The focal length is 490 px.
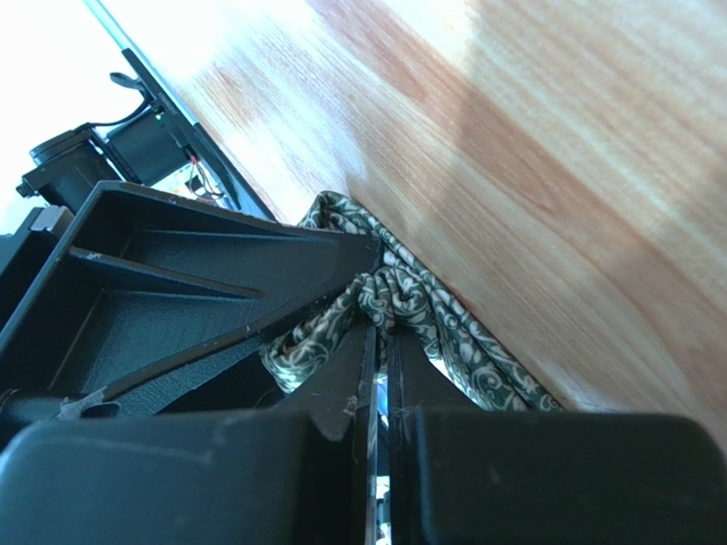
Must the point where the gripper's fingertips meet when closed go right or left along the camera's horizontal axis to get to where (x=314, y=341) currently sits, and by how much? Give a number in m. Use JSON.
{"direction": "left", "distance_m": 0.019}

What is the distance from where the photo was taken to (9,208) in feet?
1.420

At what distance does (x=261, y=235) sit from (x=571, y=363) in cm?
9.0

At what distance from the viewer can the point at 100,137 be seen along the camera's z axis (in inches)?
18.51

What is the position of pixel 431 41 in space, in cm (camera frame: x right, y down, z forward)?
(0.9, -3.1, 6.4)

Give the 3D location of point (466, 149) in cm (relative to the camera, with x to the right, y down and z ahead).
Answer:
(1.6, -1.9, 7.4)

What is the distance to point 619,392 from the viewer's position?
8.1 centimetres

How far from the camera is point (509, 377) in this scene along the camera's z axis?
112mm

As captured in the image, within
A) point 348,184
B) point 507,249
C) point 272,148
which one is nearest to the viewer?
point 507,249

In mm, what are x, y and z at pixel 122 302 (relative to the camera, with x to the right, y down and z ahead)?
(-65, 8, 134)

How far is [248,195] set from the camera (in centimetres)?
42.4

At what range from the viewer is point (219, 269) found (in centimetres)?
13.7

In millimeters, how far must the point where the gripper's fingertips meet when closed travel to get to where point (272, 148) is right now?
102

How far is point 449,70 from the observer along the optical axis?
0.065m

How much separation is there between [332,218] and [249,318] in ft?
0.133

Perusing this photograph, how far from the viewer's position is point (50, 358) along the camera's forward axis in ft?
0.401

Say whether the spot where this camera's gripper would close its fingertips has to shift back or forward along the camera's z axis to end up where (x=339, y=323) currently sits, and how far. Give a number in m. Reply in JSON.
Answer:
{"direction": "back", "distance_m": 0.022}

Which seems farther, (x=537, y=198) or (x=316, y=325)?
(x=316, y=325)

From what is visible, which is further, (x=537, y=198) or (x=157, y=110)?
(x=157, y=110)

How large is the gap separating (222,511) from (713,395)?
61 mm

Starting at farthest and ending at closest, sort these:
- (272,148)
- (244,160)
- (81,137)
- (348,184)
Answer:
(81,137)
(244,160)
(272,148)
(348,184)

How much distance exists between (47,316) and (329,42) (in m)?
0.094

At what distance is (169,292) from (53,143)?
403 mm

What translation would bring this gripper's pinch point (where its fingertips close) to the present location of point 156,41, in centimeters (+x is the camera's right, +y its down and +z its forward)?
(-13.9, -16.4, 16.7)

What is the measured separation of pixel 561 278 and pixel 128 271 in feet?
0.355

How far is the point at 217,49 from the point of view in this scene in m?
0.177

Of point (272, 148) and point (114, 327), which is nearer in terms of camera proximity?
point (114, 327)
